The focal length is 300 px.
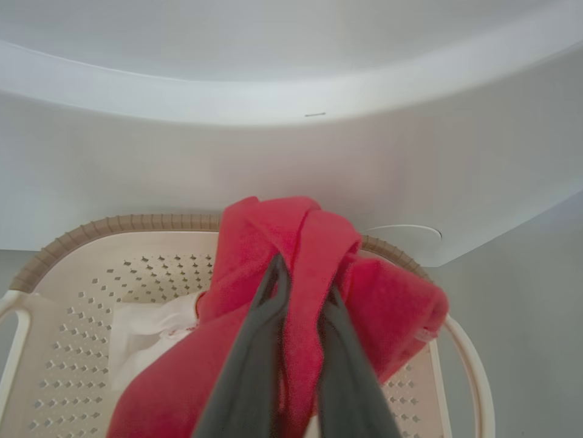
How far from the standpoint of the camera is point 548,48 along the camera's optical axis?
127 mm

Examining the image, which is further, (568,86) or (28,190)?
(28,190)

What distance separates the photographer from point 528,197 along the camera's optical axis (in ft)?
0.75

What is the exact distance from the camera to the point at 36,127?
166mm

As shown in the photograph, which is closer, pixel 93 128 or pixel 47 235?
pixel 93 128

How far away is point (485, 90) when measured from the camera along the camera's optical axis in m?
0.15

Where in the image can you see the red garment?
(382, 305)

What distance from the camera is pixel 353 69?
0.477ft

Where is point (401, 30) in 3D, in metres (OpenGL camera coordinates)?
(0.049, 0.084, -0.128)

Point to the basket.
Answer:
(90, 227)

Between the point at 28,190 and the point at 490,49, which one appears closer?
the point at 490,49

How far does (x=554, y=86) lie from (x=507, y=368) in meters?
0.44

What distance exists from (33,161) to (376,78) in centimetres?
21.7

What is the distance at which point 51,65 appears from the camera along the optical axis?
13.6cm

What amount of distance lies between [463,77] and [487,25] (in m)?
0.03

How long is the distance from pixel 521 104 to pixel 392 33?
7.9 centimetres

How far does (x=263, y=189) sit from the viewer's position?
217mm

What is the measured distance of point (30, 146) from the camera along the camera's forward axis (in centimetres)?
17.6

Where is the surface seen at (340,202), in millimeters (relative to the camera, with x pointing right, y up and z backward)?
(39, 13, -235)
